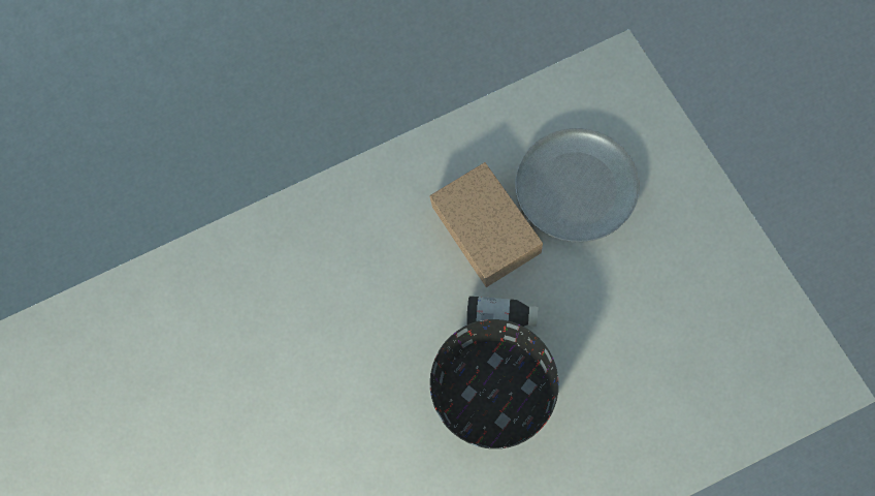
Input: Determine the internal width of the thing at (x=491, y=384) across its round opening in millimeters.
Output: 179
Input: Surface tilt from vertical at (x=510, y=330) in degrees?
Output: 4
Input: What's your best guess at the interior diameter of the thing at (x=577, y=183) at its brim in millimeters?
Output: 198
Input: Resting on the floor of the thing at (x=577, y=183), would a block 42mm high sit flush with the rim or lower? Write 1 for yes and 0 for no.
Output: 0
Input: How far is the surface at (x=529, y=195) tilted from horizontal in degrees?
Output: 19
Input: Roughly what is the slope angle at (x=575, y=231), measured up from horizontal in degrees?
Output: 19
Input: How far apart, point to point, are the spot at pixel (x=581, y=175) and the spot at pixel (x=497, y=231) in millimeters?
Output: 190
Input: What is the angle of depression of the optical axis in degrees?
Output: 71
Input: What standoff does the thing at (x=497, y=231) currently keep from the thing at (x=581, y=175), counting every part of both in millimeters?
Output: 10
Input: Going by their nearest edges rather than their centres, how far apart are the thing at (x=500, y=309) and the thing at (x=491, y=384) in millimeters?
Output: 12
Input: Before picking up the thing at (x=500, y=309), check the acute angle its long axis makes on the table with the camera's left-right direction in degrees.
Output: 6
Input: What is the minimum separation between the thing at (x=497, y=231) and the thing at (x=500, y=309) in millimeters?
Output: 22
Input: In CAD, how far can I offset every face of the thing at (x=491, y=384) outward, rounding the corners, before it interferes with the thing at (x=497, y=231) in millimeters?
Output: 81
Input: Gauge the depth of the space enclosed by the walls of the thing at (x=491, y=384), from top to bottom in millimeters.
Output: 107
